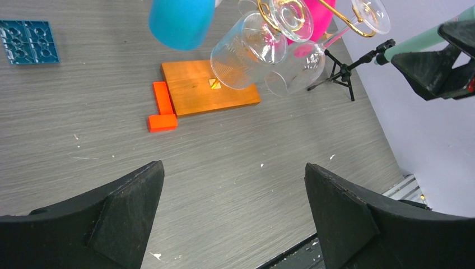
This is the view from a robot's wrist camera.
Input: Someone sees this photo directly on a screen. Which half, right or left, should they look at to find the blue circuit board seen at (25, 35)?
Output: Left
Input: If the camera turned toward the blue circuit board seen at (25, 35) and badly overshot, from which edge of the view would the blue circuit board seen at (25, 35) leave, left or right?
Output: Right
